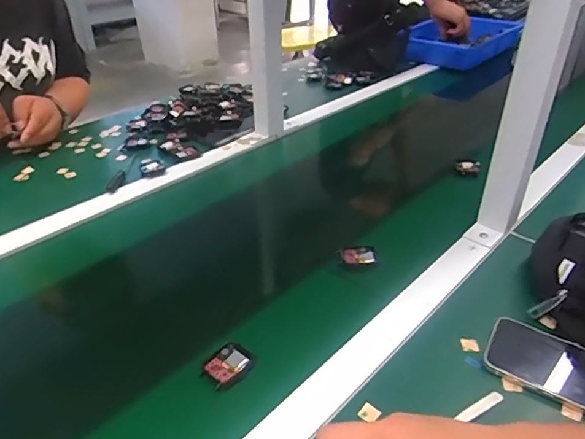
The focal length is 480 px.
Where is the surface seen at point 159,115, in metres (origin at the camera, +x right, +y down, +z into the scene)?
(-0.266, -0.210, 0.955)

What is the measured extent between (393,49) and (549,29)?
16.93 inches

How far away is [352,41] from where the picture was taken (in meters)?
1.202

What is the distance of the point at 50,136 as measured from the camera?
0.873 m

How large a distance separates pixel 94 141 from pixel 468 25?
118.8 centimetres

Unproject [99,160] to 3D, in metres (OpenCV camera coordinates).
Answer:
(-0.343, -0.106, 0.851)

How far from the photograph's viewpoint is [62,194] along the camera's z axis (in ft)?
2.532

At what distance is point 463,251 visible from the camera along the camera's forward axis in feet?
1.985

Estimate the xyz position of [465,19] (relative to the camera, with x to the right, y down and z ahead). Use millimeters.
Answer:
(544, -628, 1469)

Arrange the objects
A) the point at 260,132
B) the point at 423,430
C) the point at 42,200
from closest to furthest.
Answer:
the point at 423,430, the point at 42,200, the point at 260,132

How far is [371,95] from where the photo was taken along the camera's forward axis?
103.1 centimetres

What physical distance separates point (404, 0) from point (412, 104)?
1.602 ft

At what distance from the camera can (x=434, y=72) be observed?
1.183 meters

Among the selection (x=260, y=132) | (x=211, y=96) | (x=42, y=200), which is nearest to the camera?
(x=42, y=200)

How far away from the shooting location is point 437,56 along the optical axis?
4.182ft

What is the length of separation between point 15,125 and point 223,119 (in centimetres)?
36.7

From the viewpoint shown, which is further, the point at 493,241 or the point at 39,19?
the point at 39,19

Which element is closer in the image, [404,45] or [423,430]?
[423,430]

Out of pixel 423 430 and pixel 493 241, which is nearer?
pixel 423 430

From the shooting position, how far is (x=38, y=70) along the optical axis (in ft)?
3.208

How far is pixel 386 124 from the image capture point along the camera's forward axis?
4.207 ft

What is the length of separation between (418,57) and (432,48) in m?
0.052

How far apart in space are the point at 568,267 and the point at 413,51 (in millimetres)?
978
